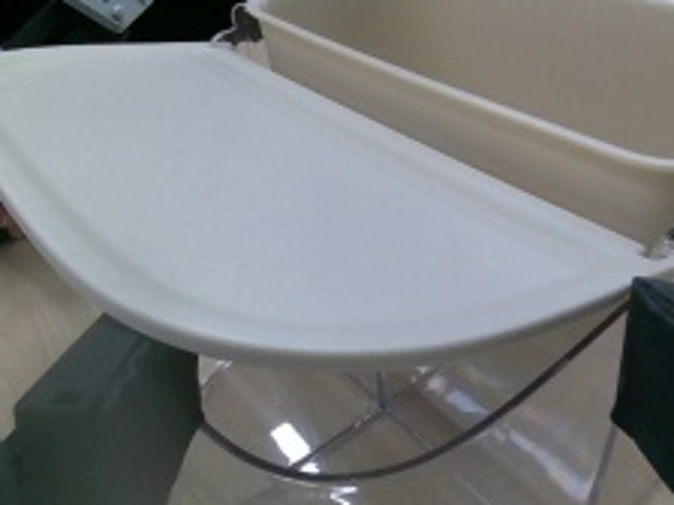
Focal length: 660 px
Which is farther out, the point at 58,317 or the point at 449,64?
The point at 58,317.

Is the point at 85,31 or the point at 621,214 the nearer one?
The point at 621,214.

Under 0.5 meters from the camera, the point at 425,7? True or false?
True.

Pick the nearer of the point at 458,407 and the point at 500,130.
The point at 500,130.

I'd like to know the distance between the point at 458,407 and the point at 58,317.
0.197 meters.

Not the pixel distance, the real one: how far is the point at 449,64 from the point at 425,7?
0.022 meters.

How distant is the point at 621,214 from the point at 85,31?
0.260 meters.

